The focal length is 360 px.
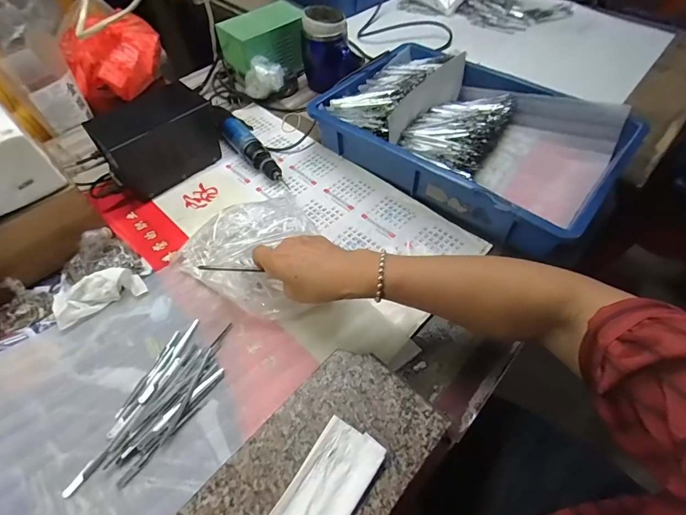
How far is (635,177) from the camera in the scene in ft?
1.93

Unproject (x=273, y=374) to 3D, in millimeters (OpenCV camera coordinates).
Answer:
(-78, 132, 408)

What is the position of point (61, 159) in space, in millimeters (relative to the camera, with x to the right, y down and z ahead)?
(-498, -173, 642)

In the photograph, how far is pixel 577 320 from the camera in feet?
1.00

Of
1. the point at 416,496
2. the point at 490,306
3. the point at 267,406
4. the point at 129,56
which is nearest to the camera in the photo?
the point at 490,306

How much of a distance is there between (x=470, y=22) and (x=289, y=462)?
1.10m

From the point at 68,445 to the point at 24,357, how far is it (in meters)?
0.13

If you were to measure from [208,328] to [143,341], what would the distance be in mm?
78

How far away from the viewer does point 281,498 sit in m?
0.31

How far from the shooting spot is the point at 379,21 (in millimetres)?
1024

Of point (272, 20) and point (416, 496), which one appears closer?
point (416, 496)

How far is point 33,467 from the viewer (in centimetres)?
36.0

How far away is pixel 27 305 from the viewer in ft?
1.48

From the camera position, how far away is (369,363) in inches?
14.95

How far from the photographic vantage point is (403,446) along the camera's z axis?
1.086 feet

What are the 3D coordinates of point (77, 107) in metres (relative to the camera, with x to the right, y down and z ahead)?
(-0.500, -0.284, 0.684)

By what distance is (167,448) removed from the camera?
0.36 meters

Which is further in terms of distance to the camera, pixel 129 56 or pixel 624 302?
pixel 129 56

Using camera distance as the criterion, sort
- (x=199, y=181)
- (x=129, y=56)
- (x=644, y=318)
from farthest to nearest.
(x=129, y=56) > (x=199, y=181) > (x=644, y=318)

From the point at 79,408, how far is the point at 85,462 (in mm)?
60

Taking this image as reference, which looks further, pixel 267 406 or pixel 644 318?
pixel 267 406

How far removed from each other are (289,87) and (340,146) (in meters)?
0.24

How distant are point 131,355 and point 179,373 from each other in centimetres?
7.1
